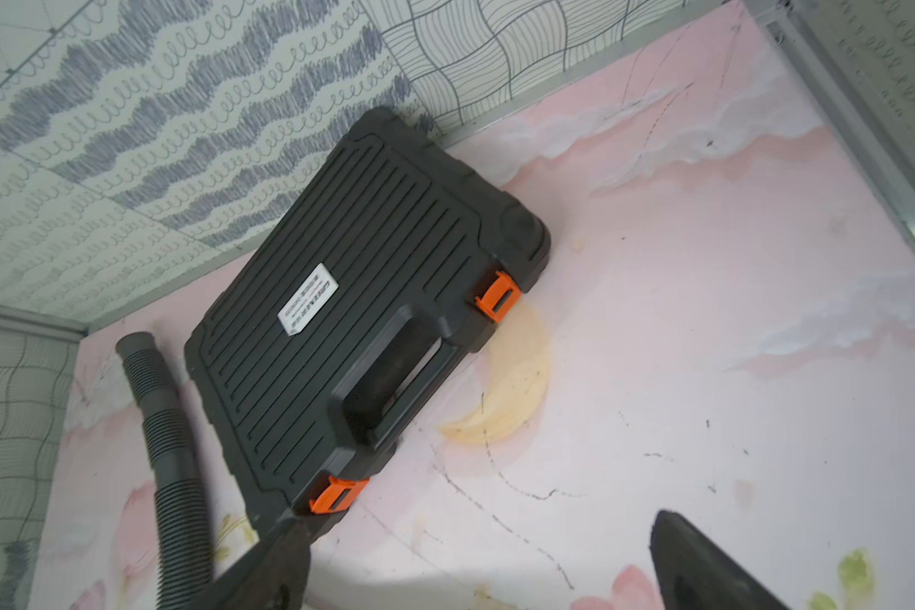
Q: how far ahead along the gripper direction is the black ribbed tool case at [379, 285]
Tell me briefly.
A: Estimated 26.5 centimetres.
Q: What's the horizontal offset of the black ribbed tool case from the tool tip in this view? Tell me briefly.
A: 9.4 centimetres left or so.
